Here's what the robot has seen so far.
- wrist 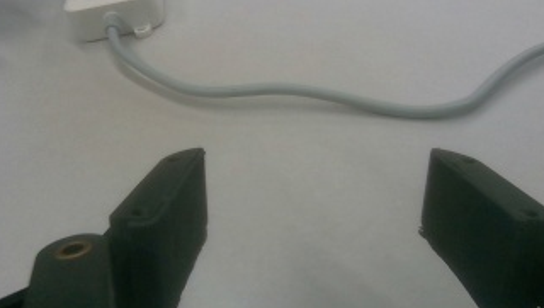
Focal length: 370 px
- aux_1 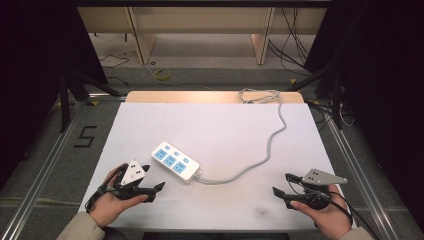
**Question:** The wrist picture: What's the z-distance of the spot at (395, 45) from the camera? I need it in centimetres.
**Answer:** Around 25.1cm

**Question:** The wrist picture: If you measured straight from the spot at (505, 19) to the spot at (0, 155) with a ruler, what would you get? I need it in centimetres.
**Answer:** Around 34.6cm

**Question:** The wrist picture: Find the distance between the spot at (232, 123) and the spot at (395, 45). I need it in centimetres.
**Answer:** Around 12.6cm

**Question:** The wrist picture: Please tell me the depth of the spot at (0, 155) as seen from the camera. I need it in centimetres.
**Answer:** Around 22.8cm

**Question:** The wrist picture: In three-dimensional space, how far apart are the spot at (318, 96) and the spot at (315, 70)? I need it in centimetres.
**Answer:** Around 2.6cm

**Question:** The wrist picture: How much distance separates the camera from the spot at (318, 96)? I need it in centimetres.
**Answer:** Around 22.6cm

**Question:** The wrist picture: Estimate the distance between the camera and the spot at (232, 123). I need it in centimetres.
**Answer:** Around 22.3cm

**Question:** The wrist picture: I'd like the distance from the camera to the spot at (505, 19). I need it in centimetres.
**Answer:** Around 25.5cm

